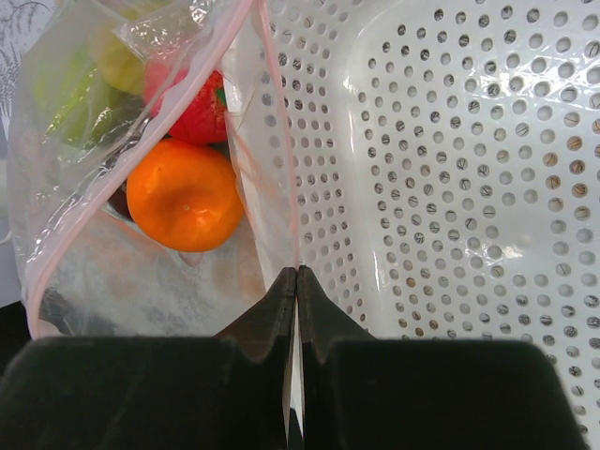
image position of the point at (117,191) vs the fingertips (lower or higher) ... higher
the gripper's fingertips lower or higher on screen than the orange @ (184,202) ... lower
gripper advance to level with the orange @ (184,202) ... 3.8 in
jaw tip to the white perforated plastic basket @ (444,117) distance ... 5.3 in
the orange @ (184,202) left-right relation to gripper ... left
